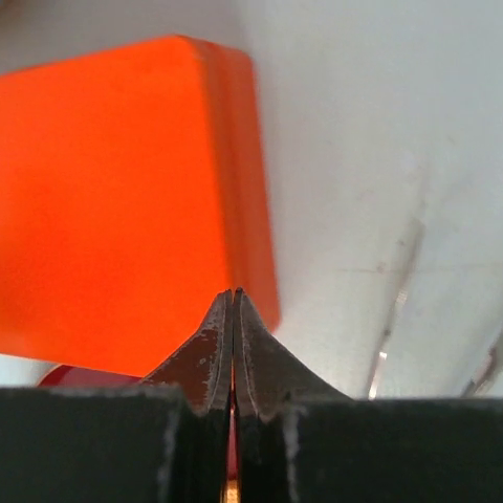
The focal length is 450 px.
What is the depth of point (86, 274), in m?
0.293
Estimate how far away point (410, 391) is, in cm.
30.6
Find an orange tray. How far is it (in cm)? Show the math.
Position in the image: (68, 172)
Endpoints: (46, 65), (120, 372)
Size in the image = sqrt((120 - 46)^2 + (372 - 65)^2) = 316 px
Actual size: about 19.7 cm
Depth = focal length * actual size / size in the image = 450 * 19.7 / 316 = 28.1 cm
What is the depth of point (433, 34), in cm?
24.1
